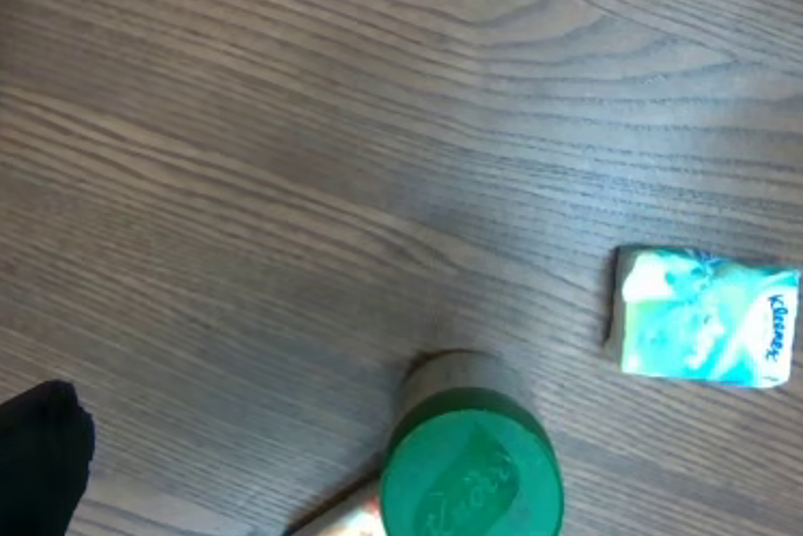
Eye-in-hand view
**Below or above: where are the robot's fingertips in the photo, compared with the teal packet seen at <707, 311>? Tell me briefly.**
In the photo, the robot's fingertips are below the teal packet seen at <707, 311>.

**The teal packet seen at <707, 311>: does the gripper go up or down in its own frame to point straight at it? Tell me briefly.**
You'd move down.

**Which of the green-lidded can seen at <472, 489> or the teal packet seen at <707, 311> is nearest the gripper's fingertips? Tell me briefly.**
Go with the green-lidded can.

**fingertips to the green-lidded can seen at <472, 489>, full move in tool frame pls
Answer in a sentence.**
You'd move 0.6 inches to the right, 5.1 inches down and 3.8 inches forward.

